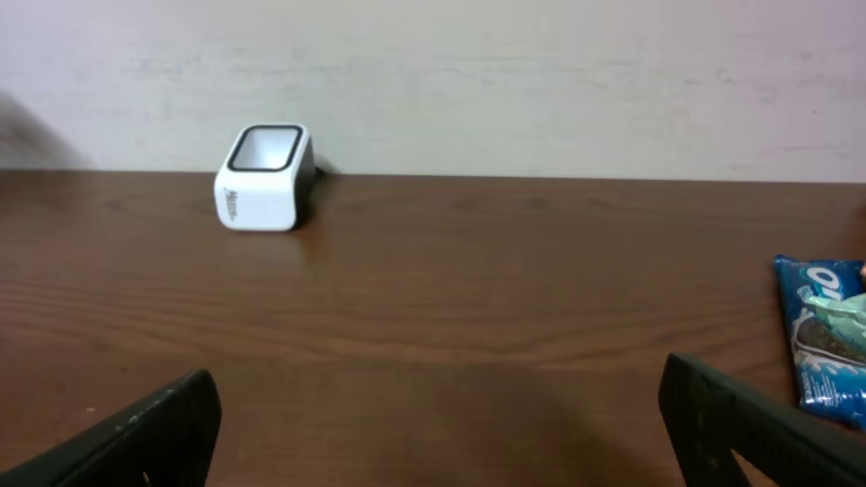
* **forward gap from the jaw tips along the tool axis to the blue packet:** 16.4 cm
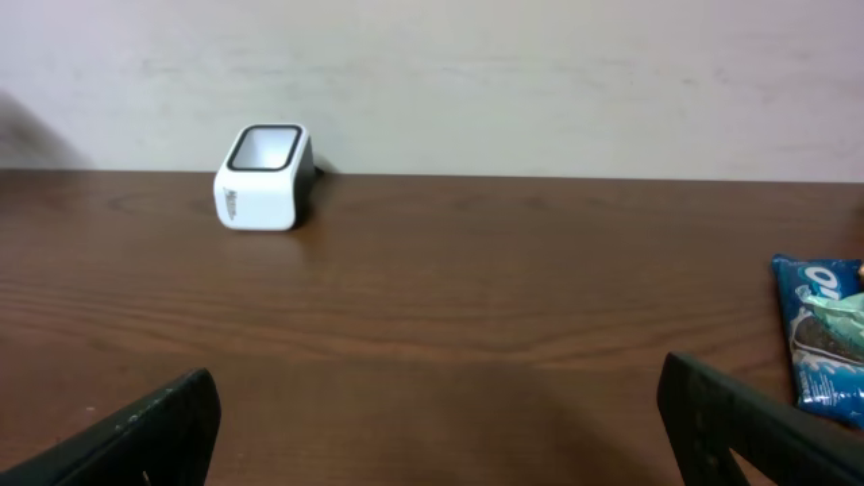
* **forward gap from the jaw tips along the tool axis to the blue packet:** 16.5 cm
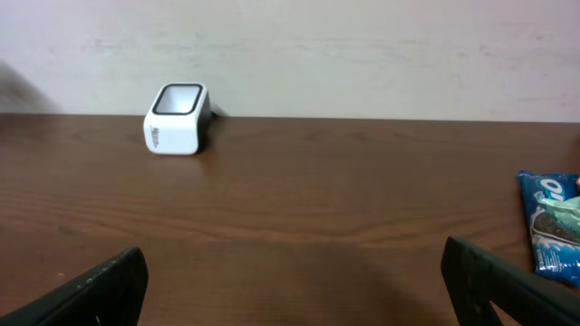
* **forward gap from the jaw tips along the tool axis to the blue packet:** 16.2 cm
